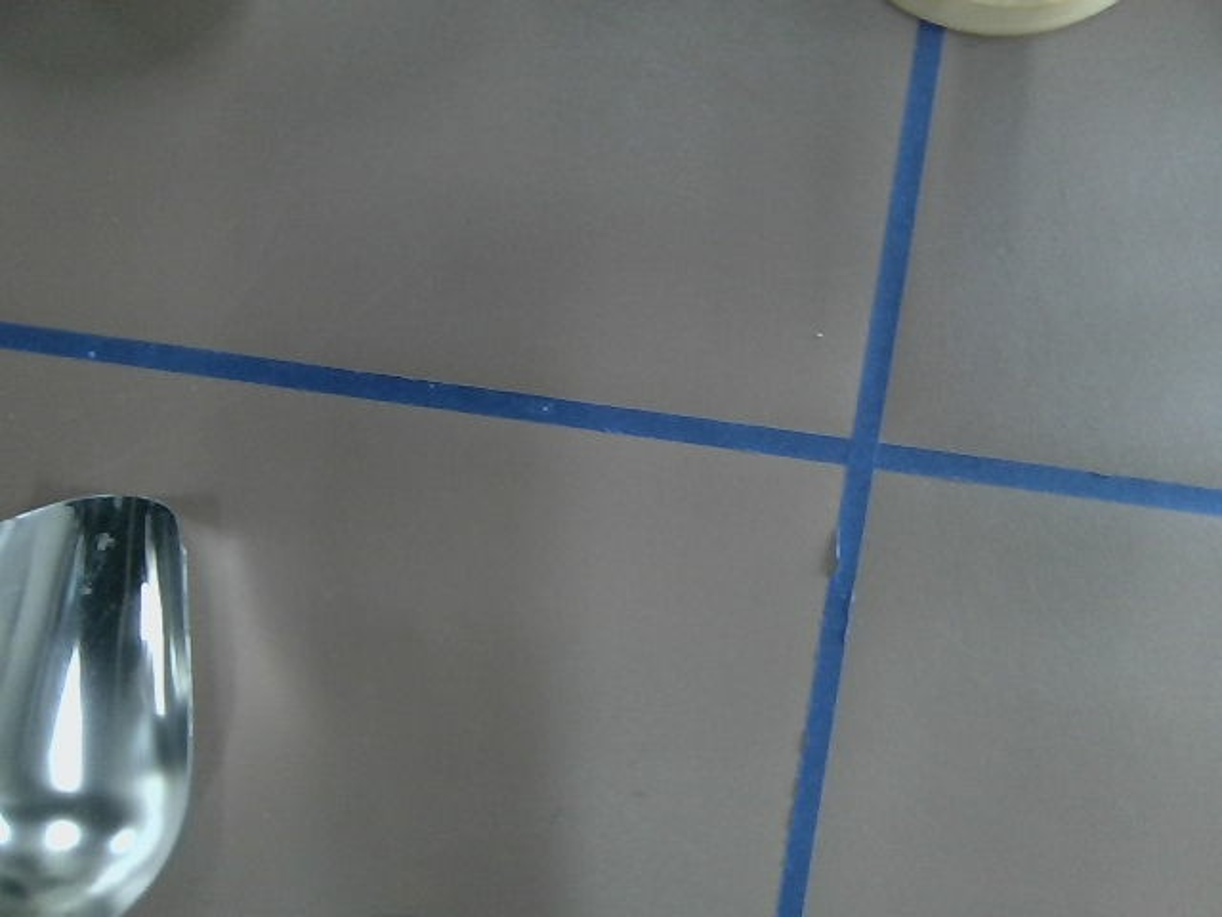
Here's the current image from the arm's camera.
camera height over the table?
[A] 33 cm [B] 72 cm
A
